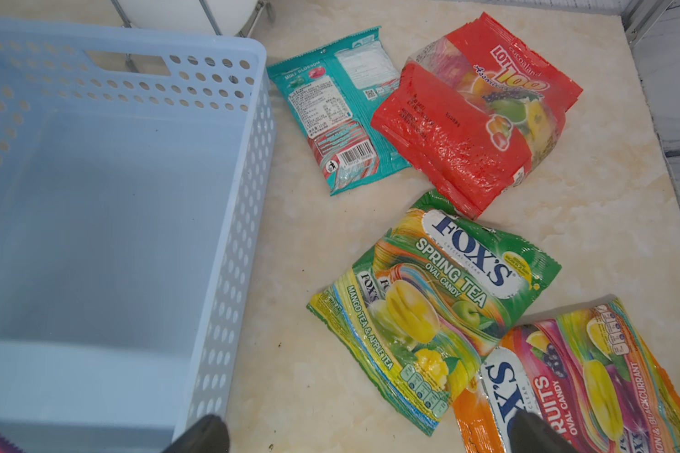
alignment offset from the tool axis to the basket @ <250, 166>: 9 centimetres left and 3 centimetres up
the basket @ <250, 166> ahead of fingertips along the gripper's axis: 17 centimetres
